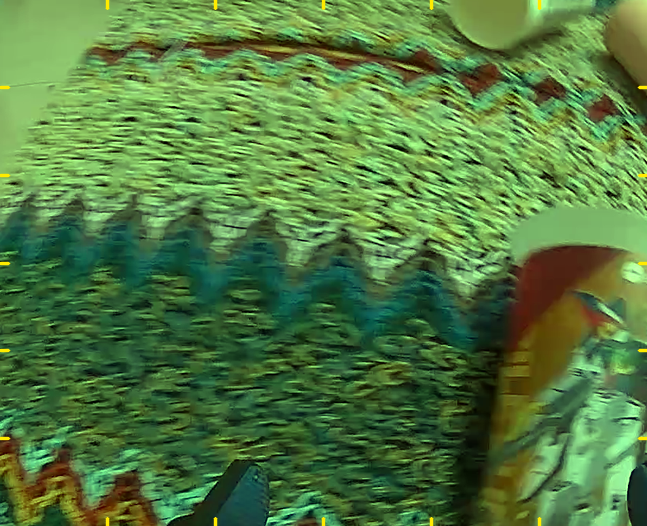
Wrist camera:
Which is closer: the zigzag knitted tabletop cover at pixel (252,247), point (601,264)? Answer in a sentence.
The zigzag knitted tabletop cover at pixel (252,247) and point (601,264) differ in depth, and the closer of them is point (601,264).
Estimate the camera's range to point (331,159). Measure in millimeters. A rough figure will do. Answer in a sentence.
Seen from the camera, point (331,159) lies at a depth of 252 millimeters.
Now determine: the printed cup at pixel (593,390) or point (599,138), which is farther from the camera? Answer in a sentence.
Out of the printed cup at pixel (593,390) and point (599,138), the one further from the camera is point (599,138).
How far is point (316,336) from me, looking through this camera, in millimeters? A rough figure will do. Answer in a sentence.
The estimated depth of point (316,336) from the camera is 211 millimeters.
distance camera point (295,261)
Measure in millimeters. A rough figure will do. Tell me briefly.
Along the camera's viewing axis, point (295,261) is 228 millimeters out.
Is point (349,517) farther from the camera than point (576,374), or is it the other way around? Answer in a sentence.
Of point (349,517) and point (576,374), the one with the larger depth is point (349,517).
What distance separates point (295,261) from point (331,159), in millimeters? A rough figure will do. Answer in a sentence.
Measured point to point, point (295,261) and point (331,159) are 60 millimeters apart.
